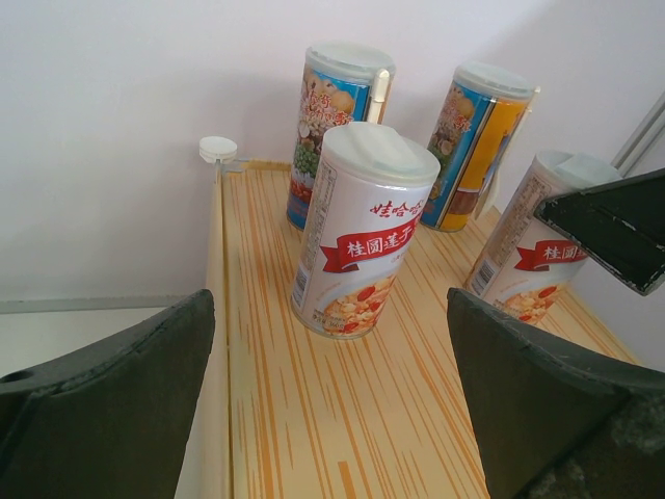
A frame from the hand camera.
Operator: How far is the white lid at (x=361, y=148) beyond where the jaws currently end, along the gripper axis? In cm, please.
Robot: 9.5 cm along the approach axis.
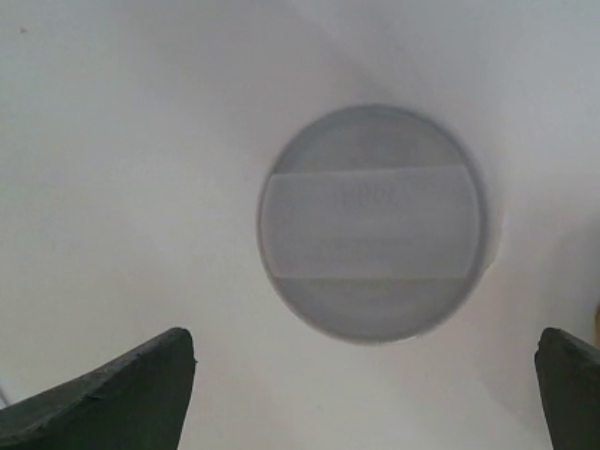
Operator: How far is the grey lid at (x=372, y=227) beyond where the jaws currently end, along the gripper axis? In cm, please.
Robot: 2.5 cm along the approach axis.
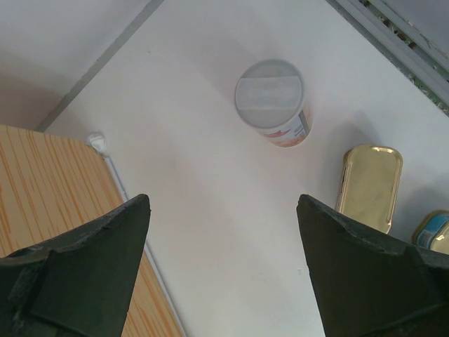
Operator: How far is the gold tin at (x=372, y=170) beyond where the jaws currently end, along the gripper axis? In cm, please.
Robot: 9.0 cm along the approach axis.
